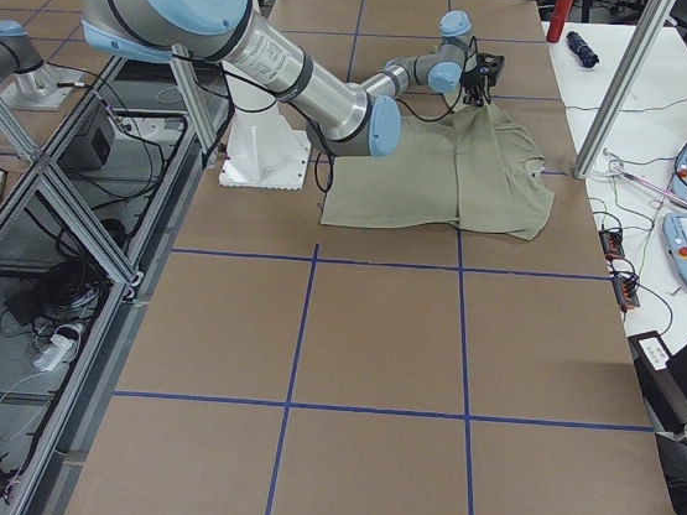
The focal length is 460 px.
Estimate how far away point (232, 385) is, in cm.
104.5
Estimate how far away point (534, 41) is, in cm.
192.5
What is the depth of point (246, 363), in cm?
107.6
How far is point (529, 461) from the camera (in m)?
0.953
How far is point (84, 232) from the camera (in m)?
1.806
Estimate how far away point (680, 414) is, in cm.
105.1
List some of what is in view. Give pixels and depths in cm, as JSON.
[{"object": "orange black electronics board", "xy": [612, 243], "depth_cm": 137.4}, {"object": "white power strip", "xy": [60, 346], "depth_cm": 184.6}, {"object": "black control box", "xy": [90, 145], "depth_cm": 240.9}, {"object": "dark blue folded umbrella", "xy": [584, 53], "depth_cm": 198.3}, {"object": "aluminium frame post", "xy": [655, 14], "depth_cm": 103.0}, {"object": "red bottle", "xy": [562, 5], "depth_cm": 197.8}]
